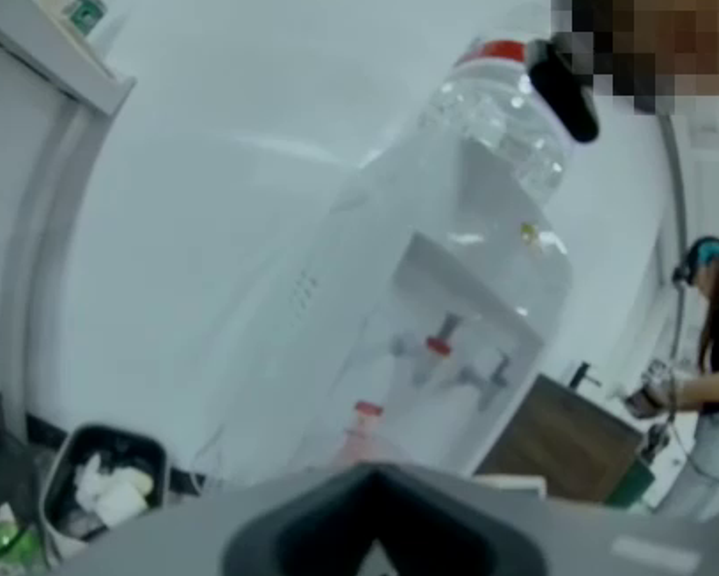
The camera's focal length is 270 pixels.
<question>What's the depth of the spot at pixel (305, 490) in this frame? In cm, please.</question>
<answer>Depth: 7.2 centimeters.</answer>
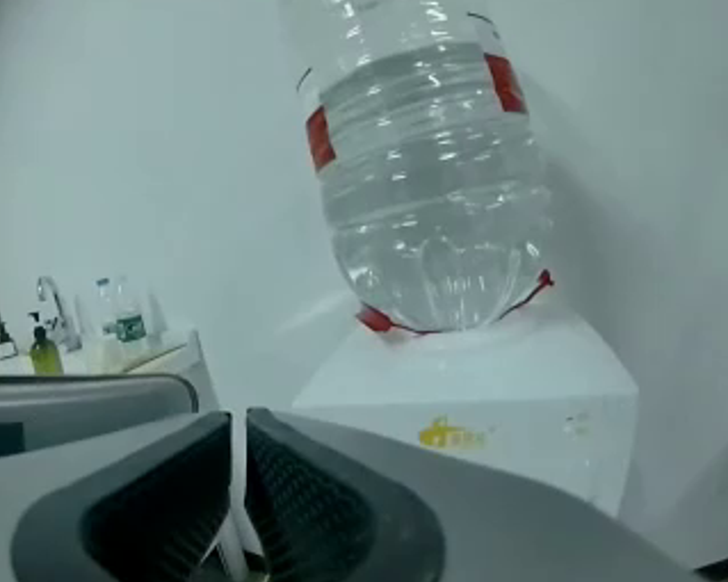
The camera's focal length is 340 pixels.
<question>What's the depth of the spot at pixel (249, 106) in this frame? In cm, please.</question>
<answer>Depth: 57.9 centimeters.</answer>
